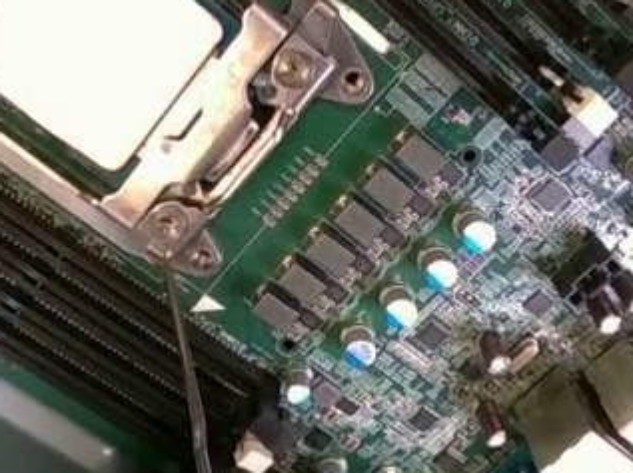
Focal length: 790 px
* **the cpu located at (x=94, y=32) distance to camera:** 166 mm
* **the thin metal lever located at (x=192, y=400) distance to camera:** 191 mm
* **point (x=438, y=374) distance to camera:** 209 mm
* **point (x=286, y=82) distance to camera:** 171 mm
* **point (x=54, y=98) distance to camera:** 171 mm
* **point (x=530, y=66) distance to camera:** 172 mm
